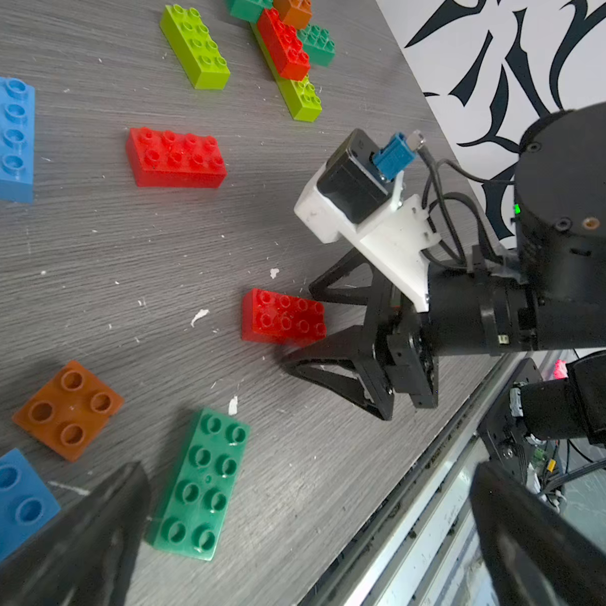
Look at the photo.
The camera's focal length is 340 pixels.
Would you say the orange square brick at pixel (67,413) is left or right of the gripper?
Left
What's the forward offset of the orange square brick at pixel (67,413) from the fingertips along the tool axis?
About 52 millimetres
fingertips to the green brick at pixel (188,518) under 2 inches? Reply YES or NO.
NO
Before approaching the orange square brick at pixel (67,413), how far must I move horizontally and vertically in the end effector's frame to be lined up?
108 millimetres left and 29 millimetres down
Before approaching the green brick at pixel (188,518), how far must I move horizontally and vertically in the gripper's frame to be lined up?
57 millimetres left and 82 millimetres down
